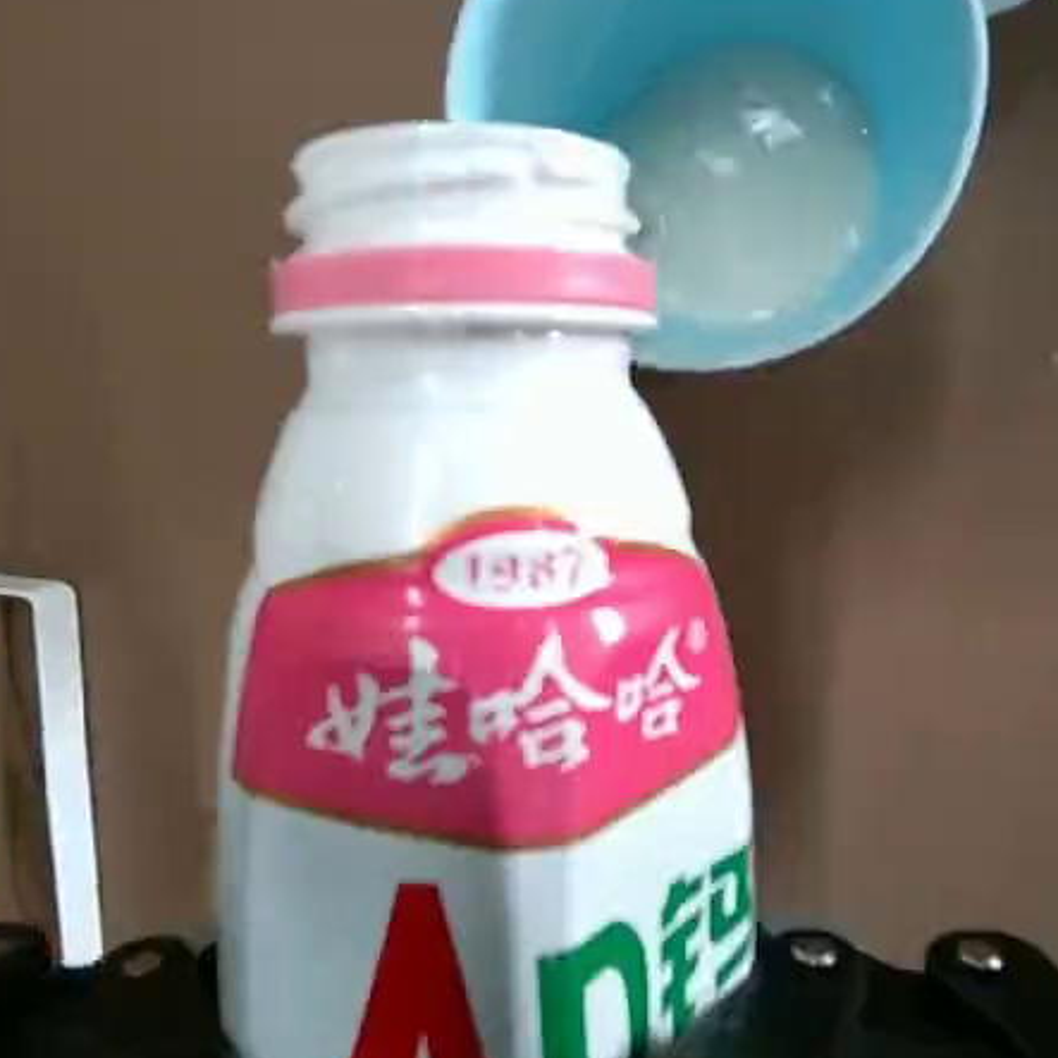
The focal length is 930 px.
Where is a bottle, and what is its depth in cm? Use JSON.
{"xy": [488, 758], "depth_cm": 7.4}
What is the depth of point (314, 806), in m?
0.077
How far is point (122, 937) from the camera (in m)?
0.286
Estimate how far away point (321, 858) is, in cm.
7.8
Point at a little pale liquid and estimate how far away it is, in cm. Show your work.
Pixel: (736, 168)
Edges: (722, 49), (784, 312)
Apparent size = sqrt((784 - 722)**2 + (312 - 49)**2) = 270 px
Actual size ~ 5.5 cm
Depth = focal length * actual size / apparent size = 930 * 5.5 / 270 = 18.9 cm
